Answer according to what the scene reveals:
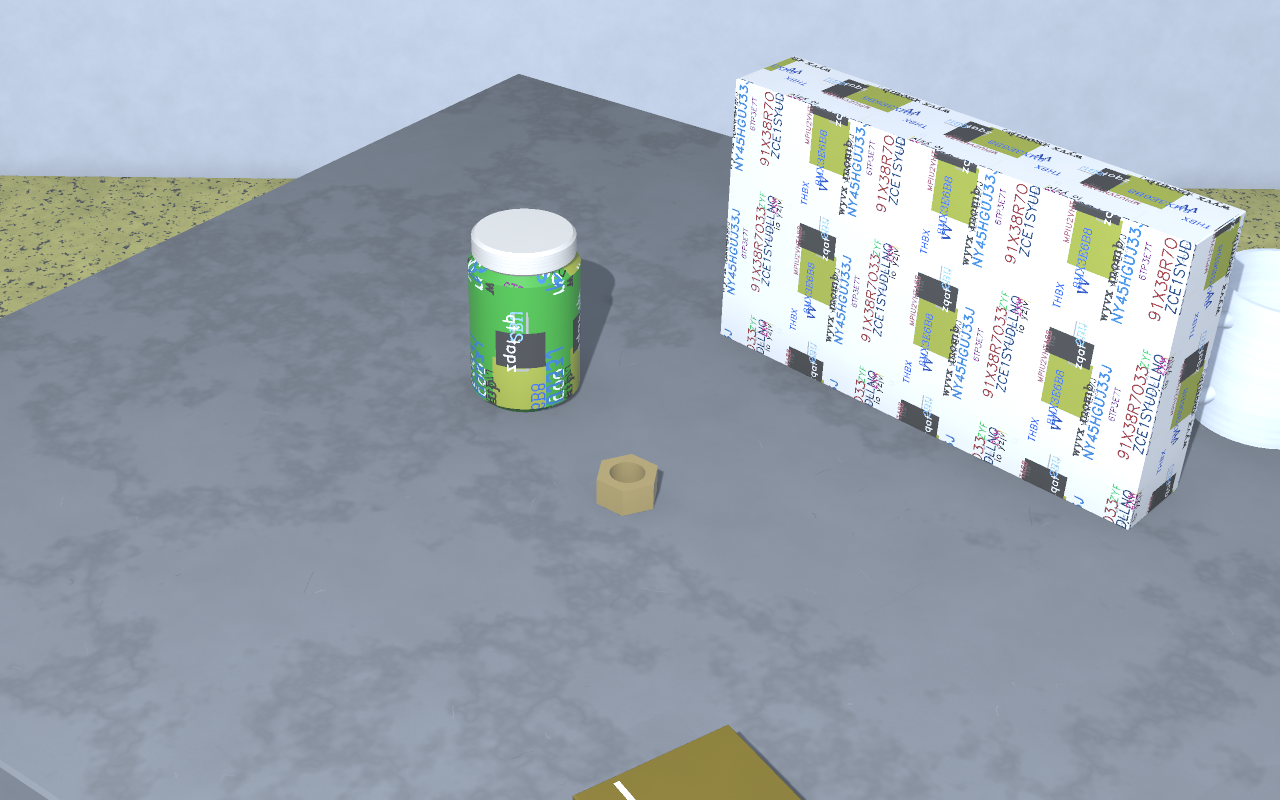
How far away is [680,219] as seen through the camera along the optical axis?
1.227 m

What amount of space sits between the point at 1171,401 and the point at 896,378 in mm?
170

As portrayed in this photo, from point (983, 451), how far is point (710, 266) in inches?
11.02

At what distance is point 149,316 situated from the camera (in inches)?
42.75

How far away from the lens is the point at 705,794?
70.0 centimetres

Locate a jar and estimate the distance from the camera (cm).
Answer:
(524,309), 95.5 cm

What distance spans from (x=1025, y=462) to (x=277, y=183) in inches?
88.06

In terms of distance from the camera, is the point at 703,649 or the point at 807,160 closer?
the point at 703,649

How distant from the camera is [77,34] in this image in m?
2.822

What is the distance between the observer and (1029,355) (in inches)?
36.08

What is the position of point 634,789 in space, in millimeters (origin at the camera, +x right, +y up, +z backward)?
(-2, -166, -701)

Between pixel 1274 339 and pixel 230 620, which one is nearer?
pixel 230 620

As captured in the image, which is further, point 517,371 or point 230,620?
point 517,371

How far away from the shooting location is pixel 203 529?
0.895 metres

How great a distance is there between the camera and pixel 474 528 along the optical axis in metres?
0.902

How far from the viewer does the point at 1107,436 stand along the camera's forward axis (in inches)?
35.46

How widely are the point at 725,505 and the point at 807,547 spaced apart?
57 millimetres

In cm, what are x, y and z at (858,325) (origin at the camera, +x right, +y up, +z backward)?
(13.2, 4.5, -99.7)

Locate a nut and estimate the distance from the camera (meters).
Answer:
(627, 484), 0.911 meters
